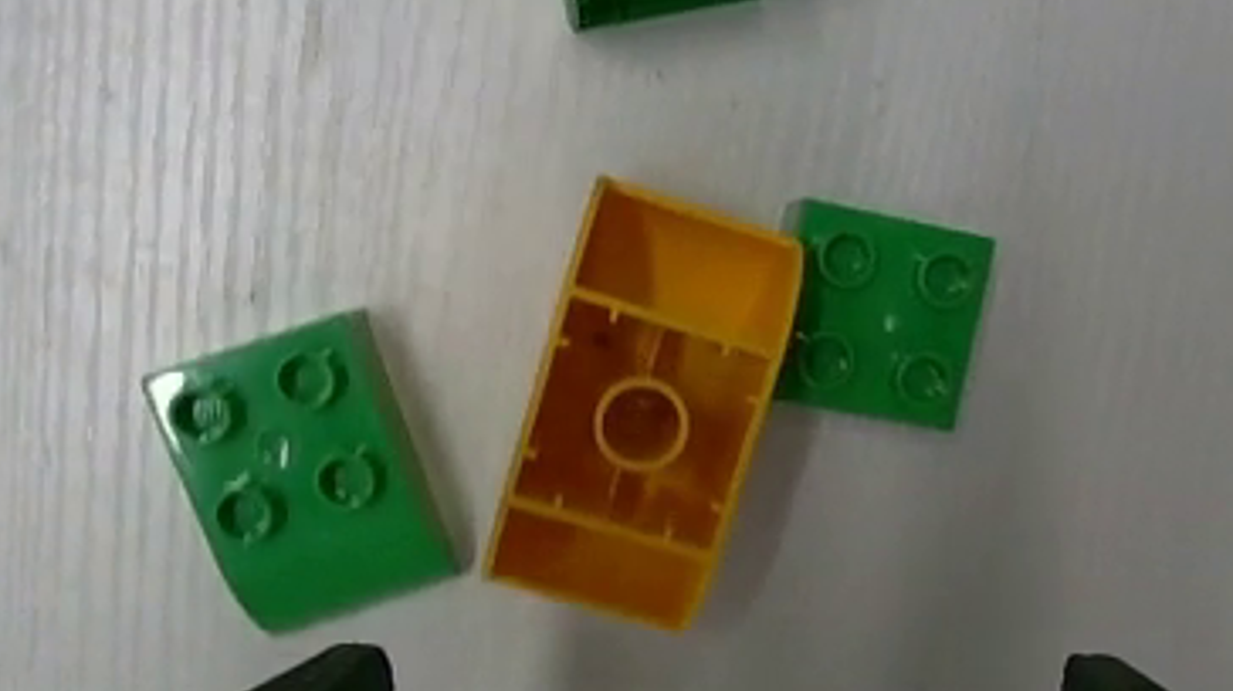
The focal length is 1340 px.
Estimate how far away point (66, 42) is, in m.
0.203
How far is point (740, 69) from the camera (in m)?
0.216
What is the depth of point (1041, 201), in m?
0.227
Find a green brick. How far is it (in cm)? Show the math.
Location: (286, 428)
Opposite edges: (251, 343), (350, 607)
Size in the image = sqrt((350 - 251)**2 + (607 - 343)**2) = 282 px
Physical size ~ 4.4 cm
Depth = focal length * physical size / size in the image = 1340 * 4.4 / 282 = 20.9 cm
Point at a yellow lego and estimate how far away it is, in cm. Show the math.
Location: (669, 343)
Opposite edges: (591, 604), (707, 211)
Size in the image = sqrt((707 - 591)**2 + (604 - 211)**2) = 410 px
Physical size ~ 6.0 cm
Depth = focal length * physical size / size in the image = 1340 * 6.0 / 410 = 19.6 cm
